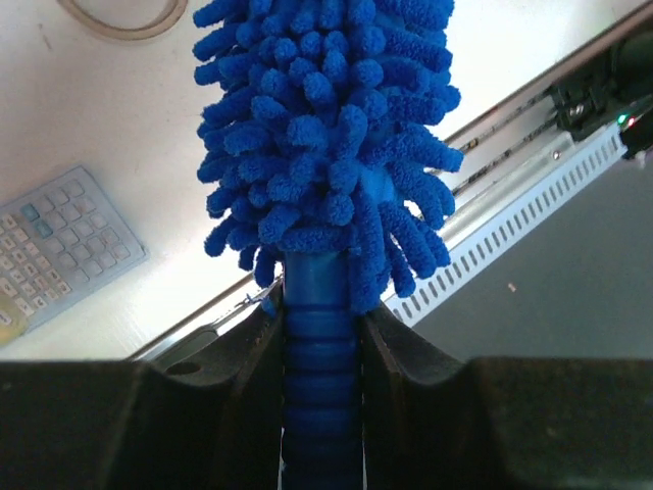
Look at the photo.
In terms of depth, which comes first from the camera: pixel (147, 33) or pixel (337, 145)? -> pixel (337, 145)
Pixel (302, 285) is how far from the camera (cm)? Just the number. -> 11.5
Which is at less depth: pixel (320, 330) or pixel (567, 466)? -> pixel (567, 466)
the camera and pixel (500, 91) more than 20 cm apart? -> Yes
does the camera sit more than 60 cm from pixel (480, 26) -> No
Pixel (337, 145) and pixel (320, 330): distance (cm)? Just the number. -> 5.1
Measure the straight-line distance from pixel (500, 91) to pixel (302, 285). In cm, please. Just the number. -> 37.3
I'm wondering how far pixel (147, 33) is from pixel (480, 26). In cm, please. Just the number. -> 29.9
